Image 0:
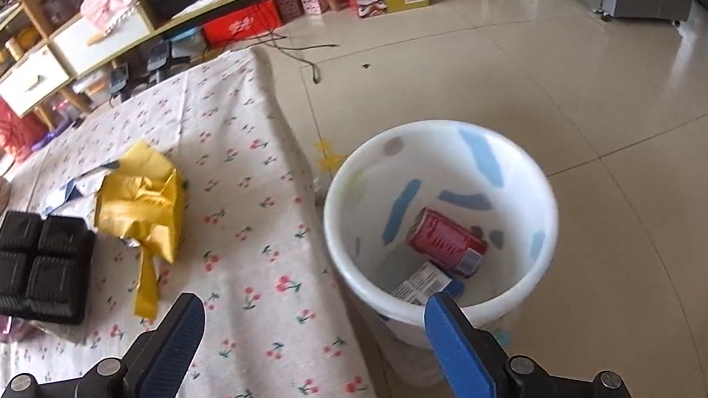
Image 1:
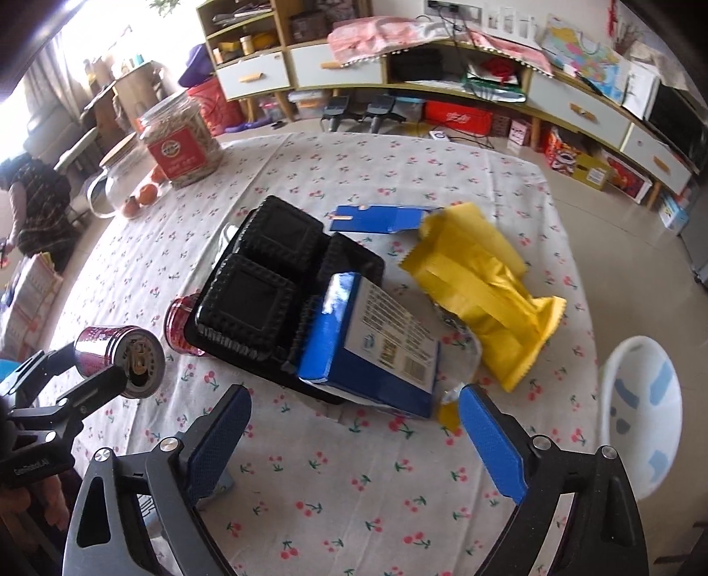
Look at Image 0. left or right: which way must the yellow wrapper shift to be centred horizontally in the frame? right
